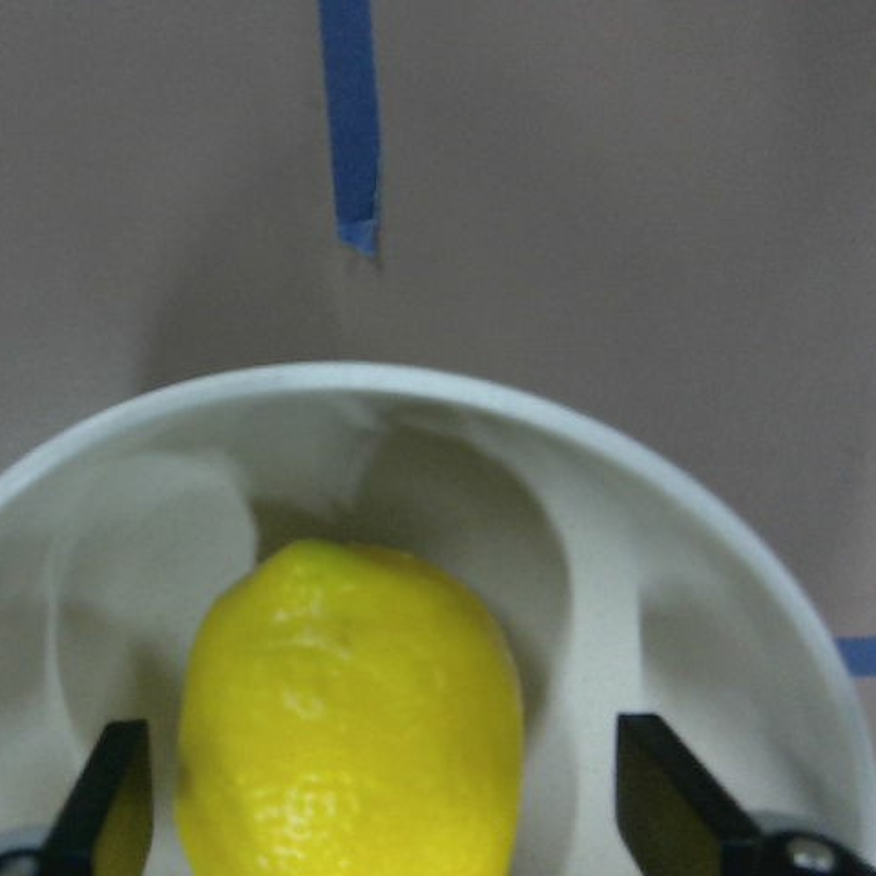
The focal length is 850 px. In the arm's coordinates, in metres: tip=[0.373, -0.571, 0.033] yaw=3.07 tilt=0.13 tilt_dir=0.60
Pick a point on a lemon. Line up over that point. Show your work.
Lemon: at (351, 738)
Spot straight below the gripper: (378, 743)
Error right in the picture ~ -0.003 m
Error up in the picture ~ 0.017 m
Picture right, in the arm's axes = (cos(yaw), sin(yaw)) = (cos(3.07), sin(3.07)) = (-0.997, 0.072)
Picture up, in the arm's axes = (-sin(yaw), cos(yaw)) = (-0.072, -0.997)
Move = error right * picture right + error up * picture up = -0.003 * (-0.997, 0.072) + 0.017 * (-0.072, -0.997) = (0.002, -0.017) m
Target = tip + move = (0.373, -0.571) + (0.002, -0.017) = (0.375, -0.588) m
Distance to move = sqrt(0.002**2 + (-0.017)**2) = 0.017 m
Lined up already (within 0.02 m)? 0.017 < 0.02, so yes
